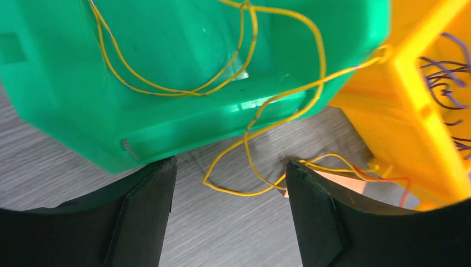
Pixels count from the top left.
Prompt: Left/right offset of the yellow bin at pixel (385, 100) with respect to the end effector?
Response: Right: 0.079 meters.

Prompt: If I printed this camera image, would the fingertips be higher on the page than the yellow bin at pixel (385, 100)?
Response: No.

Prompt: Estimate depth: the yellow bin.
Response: ~0.121 meters.

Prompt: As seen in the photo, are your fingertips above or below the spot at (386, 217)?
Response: Above.

